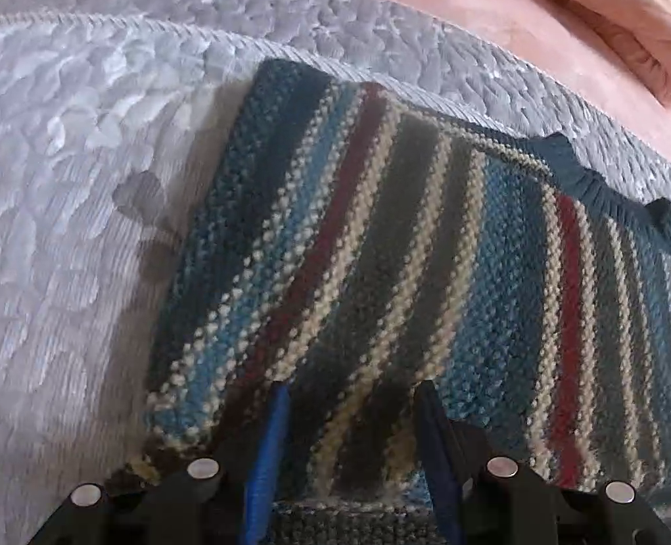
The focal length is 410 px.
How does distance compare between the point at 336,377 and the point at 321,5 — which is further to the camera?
the point at 321,5

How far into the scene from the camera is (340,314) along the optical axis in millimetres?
128

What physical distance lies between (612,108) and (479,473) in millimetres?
468

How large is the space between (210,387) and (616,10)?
0.768 meters

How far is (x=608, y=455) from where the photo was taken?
127mm

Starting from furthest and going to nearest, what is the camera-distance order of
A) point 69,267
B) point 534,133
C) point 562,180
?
1. point 534,133
2. point 562,180
3. point 69,267

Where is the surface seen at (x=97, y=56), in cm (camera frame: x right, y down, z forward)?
(-13.6, -12.4, 17.7)

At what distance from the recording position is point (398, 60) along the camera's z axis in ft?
0.790

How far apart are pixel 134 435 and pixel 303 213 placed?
94mm

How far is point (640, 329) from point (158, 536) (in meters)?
0.214

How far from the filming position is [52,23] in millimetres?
182

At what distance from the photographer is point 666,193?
303 mm

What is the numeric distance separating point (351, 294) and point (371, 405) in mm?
36

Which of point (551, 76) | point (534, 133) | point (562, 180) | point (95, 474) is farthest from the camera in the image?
point (551, 76)

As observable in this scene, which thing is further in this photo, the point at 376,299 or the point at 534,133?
the point at 534,133

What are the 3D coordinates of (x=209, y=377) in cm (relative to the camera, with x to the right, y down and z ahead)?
(-3.5, 2.9, 10.4)

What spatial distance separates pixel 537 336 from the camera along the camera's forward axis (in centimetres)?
14.1

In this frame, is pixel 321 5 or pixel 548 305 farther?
pixel 321 5

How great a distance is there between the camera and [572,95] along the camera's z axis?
0.321 meters

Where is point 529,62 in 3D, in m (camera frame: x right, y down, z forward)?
(0.191, -0.213, 0.330)

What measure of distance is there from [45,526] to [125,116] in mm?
173

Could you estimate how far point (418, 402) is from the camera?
11.0cm

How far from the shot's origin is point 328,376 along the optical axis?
0.119 metres
